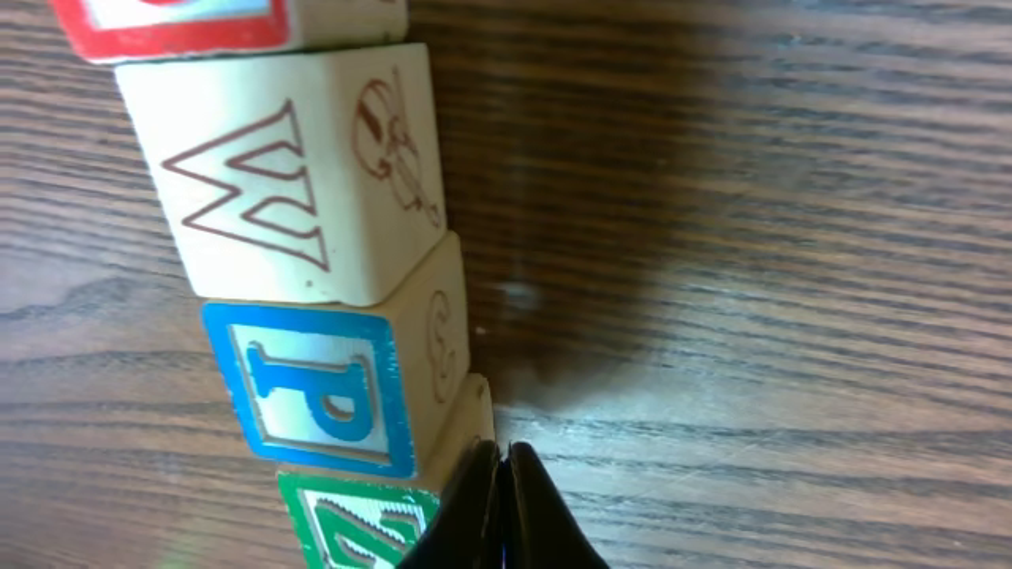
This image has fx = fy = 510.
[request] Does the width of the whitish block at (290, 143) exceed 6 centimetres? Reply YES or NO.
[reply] NO
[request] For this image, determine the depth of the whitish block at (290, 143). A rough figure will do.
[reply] It's 2 inches away.
